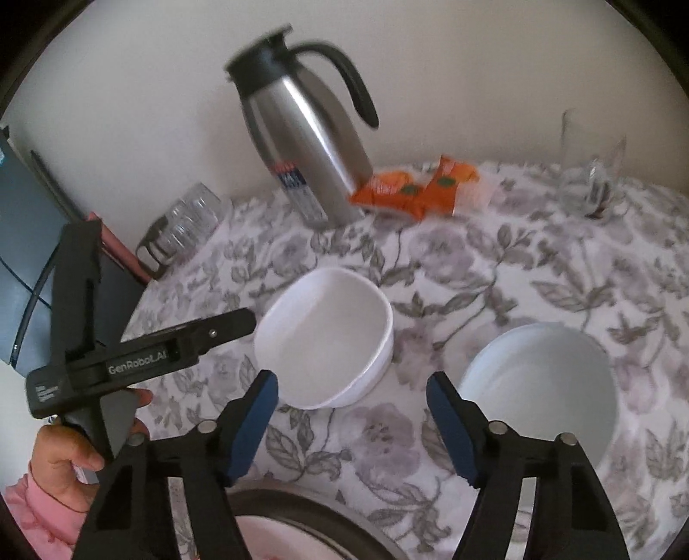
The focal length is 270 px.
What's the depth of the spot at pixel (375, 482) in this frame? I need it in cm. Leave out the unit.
17.3
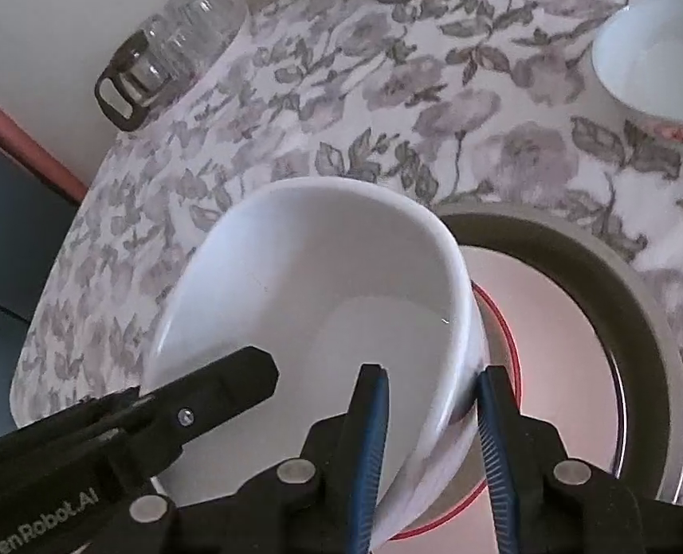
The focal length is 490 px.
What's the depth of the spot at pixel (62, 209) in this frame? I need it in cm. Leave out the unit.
148.4
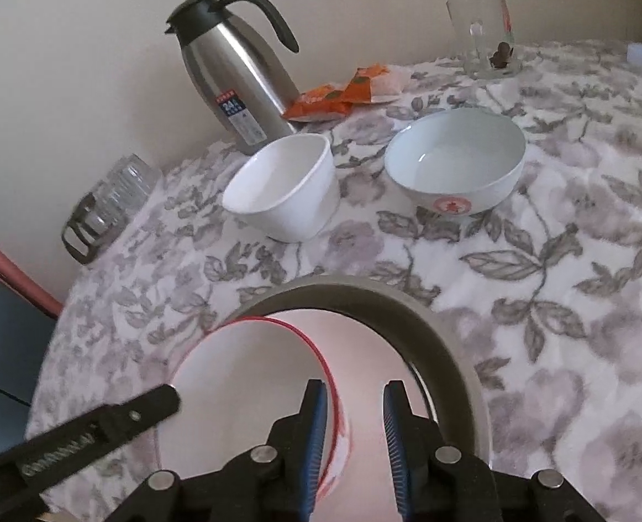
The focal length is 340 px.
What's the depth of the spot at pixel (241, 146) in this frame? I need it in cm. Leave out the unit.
52.0
